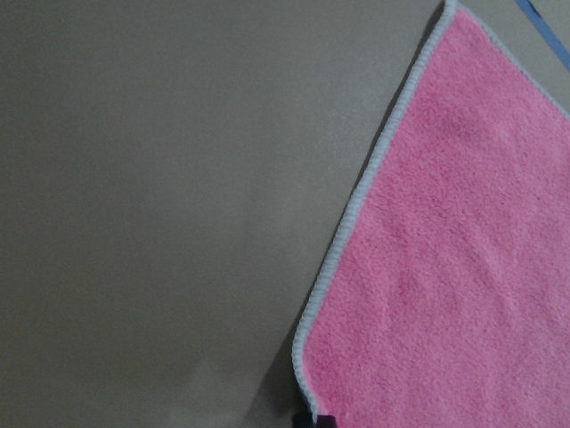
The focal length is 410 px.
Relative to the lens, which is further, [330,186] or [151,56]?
[330,186]

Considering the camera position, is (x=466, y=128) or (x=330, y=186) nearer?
(x=330, y=186)

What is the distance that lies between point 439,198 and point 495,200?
0.039m

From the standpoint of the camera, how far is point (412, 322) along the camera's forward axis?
7.70 inches

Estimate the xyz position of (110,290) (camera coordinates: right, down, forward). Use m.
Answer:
(-0.062, 0.027, 0.148)

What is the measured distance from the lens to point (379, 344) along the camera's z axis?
0.187 meters

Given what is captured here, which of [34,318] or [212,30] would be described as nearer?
[34,318]

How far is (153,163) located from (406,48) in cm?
13.8

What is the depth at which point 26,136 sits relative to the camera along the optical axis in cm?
14.0

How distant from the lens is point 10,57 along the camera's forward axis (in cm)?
13.9

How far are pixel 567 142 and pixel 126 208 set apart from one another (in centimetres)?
25.6

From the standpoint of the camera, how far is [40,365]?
0.453ft

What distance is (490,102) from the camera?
22.6 centimetres

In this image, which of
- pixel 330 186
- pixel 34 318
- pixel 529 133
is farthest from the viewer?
pixel 529 133

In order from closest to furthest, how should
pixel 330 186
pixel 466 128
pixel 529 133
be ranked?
pixel 330 186 → pixel 466 128 → pixel 529 133

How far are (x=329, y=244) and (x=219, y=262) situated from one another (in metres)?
0.050

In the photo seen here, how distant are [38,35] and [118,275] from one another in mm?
89

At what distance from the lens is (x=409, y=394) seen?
0.630ft

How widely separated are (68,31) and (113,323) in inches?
4.14

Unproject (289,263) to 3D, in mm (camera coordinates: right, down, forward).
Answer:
(2, 20, 176)

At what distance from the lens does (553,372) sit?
0.233 meters

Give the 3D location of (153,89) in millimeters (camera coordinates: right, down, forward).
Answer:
(-50, -48, 158)

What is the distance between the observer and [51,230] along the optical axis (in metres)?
0.142
